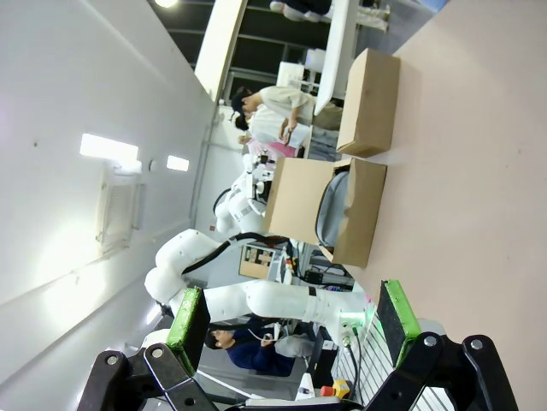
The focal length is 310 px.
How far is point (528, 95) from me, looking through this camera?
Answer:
24.3 centimeters
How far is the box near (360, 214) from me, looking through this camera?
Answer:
67.7 centimeters
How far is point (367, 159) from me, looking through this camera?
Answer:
82.4 centimeters
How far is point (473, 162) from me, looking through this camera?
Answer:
35.4 centimeters
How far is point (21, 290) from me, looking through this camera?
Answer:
154.0 centimeters
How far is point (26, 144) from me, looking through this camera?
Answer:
147.8 centimeters
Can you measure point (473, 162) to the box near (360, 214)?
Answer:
33.9 centimeters
